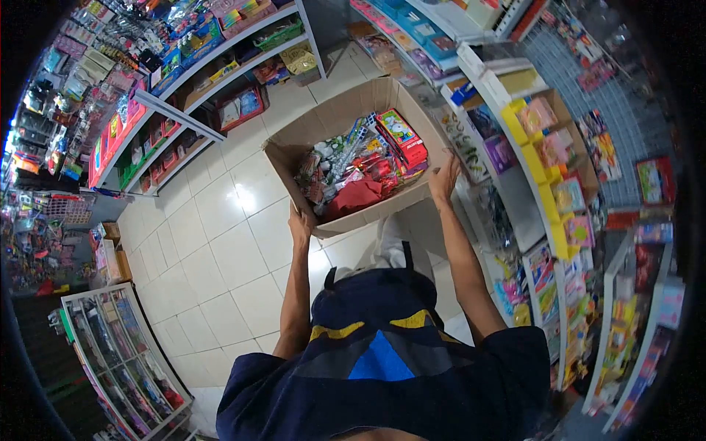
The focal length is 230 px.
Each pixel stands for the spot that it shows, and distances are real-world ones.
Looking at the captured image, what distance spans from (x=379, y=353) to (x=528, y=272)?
3.580ft

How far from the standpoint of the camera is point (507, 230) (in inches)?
41.38

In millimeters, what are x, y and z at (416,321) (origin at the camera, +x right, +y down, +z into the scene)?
(109, 150, 315)

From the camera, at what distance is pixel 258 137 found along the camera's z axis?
4.718ft

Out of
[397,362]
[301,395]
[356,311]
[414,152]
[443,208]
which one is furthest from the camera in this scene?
[414,152]

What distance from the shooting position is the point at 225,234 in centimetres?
147.0

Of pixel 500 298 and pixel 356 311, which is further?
pixel 500 298

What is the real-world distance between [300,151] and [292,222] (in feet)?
1.173

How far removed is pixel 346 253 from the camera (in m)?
1.368

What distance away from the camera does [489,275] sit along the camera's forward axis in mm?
1258

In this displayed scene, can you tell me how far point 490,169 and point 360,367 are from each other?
3.345 ft

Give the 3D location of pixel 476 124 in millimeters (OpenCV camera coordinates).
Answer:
(594, -456, 833)

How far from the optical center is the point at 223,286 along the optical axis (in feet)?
4.784

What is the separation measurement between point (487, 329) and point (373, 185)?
0.599 meters

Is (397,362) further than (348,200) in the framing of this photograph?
No

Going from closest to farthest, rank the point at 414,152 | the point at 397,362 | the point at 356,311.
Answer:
the point at 397,362 < the point at 356,311 < the point at 414,152

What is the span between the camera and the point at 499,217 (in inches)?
42.07

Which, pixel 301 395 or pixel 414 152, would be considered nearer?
pixel 301 395

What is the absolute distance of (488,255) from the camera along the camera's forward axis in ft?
4.025

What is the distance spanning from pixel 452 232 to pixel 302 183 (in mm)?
578

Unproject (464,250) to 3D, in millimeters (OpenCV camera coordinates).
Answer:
(247, 54, 426)

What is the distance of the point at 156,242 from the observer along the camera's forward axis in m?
1.497

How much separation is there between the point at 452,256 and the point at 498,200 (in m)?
0.922
